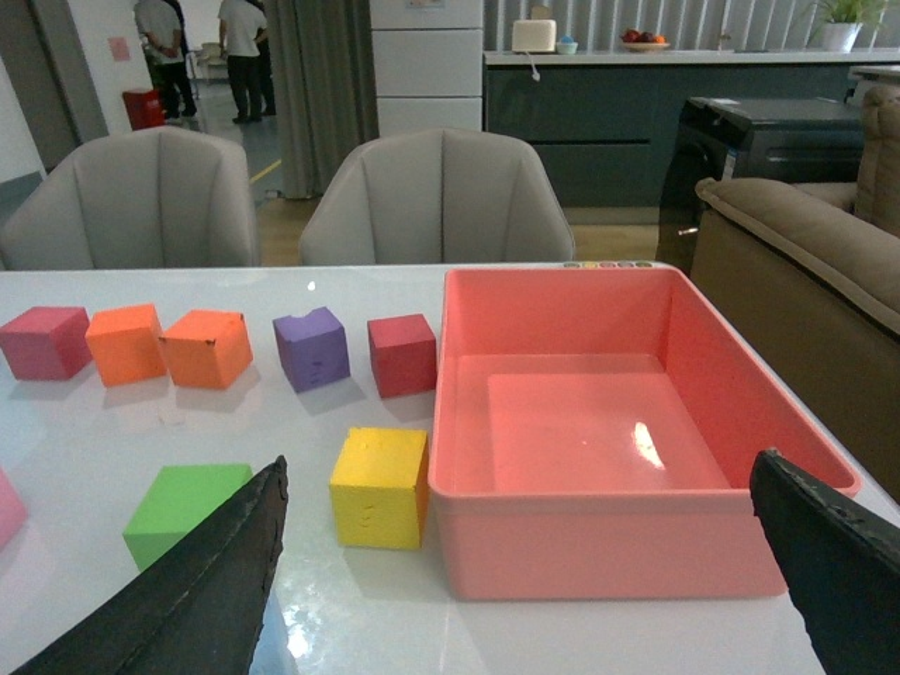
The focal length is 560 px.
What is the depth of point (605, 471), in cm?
47.2
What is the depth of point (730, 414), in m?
0.455
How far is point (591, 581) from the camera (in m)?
0.352
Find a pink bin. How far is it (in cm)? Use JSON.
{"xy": [608, 414], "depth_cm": 53.8}
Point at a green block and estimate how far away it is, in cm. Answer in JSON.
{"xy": [183, 495], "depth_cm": 36.6}
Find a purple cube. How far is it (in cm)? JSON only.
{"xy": [311, 341], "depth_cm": 55.7}
